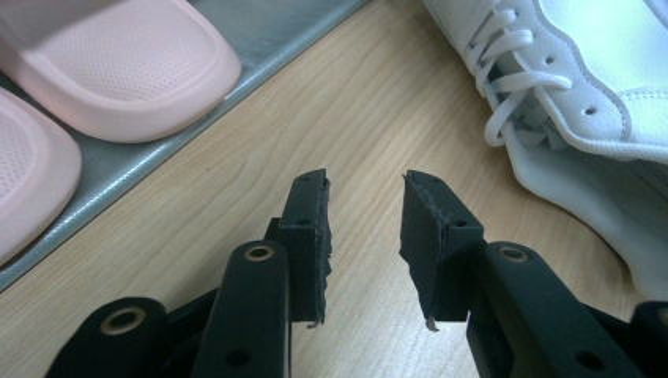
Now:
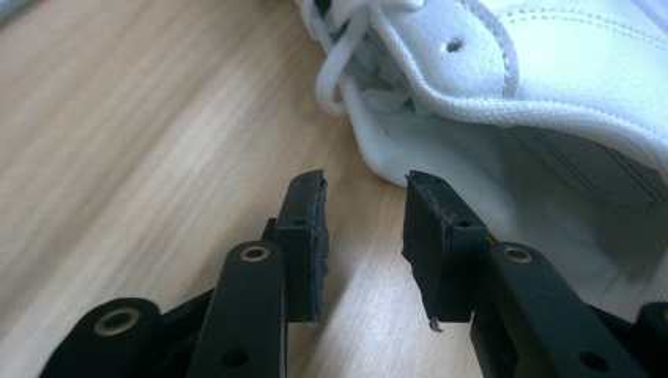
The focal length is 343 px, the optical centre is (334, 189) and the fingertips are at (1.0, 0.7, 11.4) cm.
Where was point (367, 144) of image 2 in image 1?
[521, 166]
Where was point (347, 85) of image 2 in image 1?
[506, 127]
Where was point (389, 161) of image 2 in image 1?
[533, 181]
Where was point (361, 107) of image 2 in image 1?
[515, 141]
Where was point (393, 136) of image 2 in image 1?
[536, 161]
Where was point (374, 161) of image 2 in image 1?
[524, 179]
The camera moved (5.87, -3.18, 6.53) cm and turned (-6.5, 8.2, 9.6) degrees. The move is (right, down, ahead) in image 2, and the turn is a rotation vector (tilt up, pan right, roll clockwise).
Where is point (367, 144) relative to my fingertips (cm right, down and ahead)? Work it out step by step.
In image 1: (521, 166)
Lens distortion: small
With the camera's turn undone = (521, 166) rotated by (6.5, -8.2, -9.6) degrees = (455, 104)
Parallax in x = 455 − 367 = 88 px
Pixels from centre = 455 − 334 = 121 px
Depth = (focal length × move right − pixels from centre × move ahead) ÷ parallax = (343 × 5.87 − 121 × 6.53) ÷ 88 = (2013.41 − 790.13) ÷ 88 = 1223.28 ÷ 88 = 13.9 cm
Right of the camera = (x − centre x) × depth ÷ focal length = (367 − 334) × 13.9 ÷ 343 = 1.3 cm
Down from the camera = (y − centre y) × depth ÷ focal length = (144 − 189) × 13.9 ÷ 343 = -1.8 cm
From the fingertips = (right, down, depth) − fingertips = (1.3, -1.8, 13.9) − (1.0, 0.7, 11.4) = (0.3, -2.5, 2.5) cm
Would the fingertips close on that exact spot? no
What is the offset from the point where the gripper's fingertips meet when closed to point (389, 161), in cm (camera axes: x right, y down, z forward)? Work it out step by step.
In image 1: (533, 181)
Lens distortion: small
With the camera's turn undone = (533, 181) rotated by (6.5, -8.2, -9.6) degrees = (467, 116)
Parallax in x = 467 − 389 = 78 px
Pixels from centre = 467 − 334 = 133 px
Depth = (focal length × move right − pixels from centre × move ahead) ÷ parallax = (343 × 5.87 − 133 × 6.53) ÷ 78 = (2013.41 − 868.49) ÷ 78 = 1144.92 ÷ 78 = 14.7 cm
Right of the camera = (x − centre x) × depth ÷ focal length = (389 − 334) × 14.7 ÷ 343 = 2.4 cm
Down from the camera = (y − centre y) × depth ÷ focal length = (161 − 189) × 14.7 ÷ 343 = -1.2 cm
From the fingertips = (right, down, depth) − fingertips = (2.4, -1.2, 14.7) − (1.0, 0.7, 11.4) = (1.4, -1.9, 3.3) cm
Would the fingertips close on that exact spot? no
